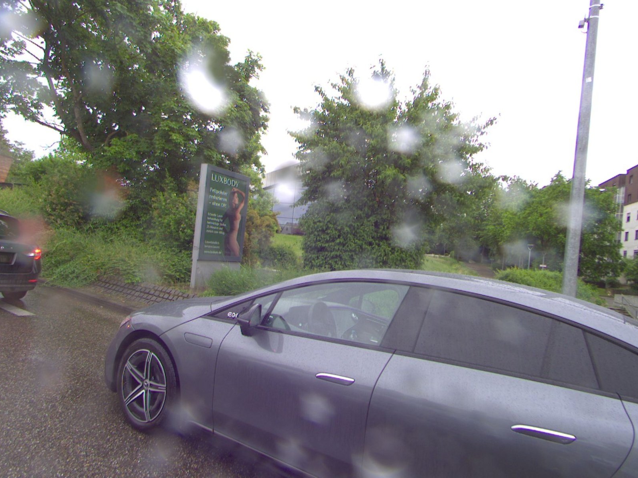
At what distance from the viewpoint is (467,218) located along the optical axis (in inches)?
307

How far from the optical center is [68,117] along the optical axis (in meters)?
12.1

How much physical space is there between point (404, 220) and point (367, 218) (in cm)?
85

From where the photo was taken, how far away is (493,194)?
7421 mm

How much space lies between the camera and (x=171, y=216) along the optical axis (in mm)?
9877

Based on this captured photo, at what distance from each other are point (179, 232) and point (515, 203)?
48.2 meters

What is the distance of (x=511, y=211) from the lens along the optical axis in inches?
1921

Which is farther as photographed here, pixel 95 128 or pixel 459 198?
pixel 95 128

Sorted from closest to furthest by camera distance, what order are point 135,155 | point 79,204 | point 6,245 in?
point 6,245
point 135,155
point 79,204

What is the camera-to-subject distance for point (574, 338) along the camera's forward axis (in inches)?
75.6

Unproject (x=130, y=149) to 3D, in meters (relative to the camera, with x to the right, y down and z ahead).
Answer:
(-5.03, -2.31, 10.37)

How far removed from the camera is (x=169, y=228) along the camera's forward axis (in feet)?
31.6

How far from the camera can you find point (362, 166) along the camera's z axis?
695 centimetres

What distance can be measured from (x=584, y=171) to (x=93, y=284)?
9179mm

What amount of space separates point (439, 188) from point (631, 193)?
224 feet

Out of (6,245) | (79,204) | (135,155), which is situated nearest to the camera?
(6,245)

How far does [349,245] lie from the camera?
7341mm

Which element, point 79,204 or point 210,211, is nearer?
point 210,211

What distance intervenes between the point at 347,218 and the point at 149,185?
249 inches

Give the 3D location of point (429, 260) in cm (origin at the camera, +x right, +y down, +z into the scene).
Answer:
(229, 43, 826)

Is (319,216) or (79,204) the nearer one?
(319,216)

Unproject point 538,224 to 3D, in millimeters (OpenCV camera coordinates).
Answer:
(20766, -1303, 38269)

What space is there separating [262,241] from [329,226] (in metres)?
3.72
